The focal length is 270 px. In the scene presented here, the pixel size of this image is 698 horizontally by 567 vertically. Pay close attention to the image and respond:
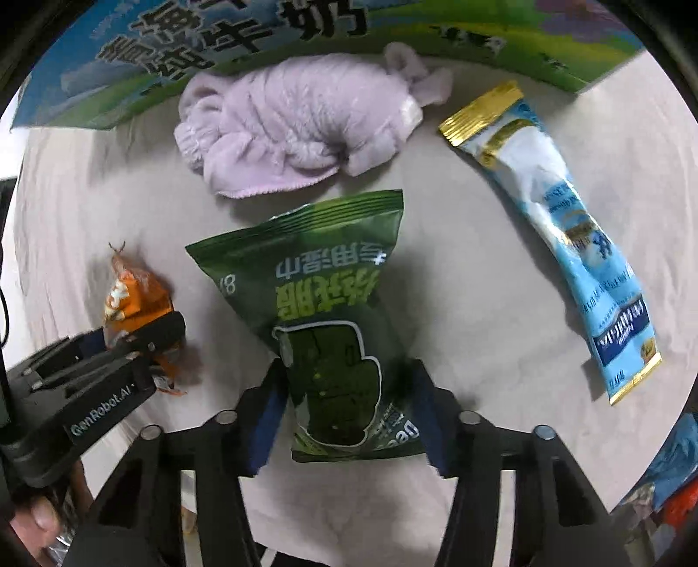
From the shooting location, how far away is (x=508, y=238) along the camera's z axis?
10.0cm

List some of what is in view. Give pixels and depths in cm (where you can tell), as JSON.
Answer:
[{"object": "bench", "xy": [480, 262], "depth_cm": 10.3}, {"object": "lilac towel", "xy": [297, 127]}, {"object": "green wipes pack", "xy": [323, 314], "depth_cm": 8.2}]

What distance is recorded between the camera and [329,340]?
8.3 cm

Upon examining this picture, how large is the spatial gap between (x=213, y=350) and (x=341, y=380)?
0.288 feet

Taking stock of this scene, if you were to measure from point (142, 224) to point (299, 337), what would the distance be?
14.7 cm

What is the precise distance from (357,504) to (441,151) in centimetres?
18.0

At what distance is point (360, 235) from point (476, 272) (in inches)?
2.26

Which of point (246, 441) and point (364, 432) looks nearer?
point (246, 441)

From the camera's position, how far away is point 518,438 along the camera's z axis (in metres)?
0.06

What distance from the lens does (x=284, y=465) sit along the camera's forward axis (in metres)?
0.12

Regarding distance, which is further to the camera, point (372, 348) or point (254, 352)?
point (254, 352)

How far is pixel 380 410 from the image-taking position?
0.09 meters

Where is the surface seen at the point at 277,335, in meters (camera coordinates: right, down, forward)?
(-0.024, 0.014, 0.087)

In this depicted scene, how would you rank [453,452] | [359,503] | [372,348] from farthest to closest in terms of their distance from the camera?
[359,503] > [372,348] > [453,452]

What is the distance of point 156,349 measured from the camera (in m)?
0.11

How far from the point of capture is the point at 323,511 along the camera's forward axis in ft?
0.39

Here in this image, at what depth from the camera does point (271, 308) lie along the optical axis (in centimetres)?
8.4

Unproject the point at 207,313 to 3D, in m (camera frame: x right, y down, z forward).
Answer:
(-0.077, 0.010, 0.133)
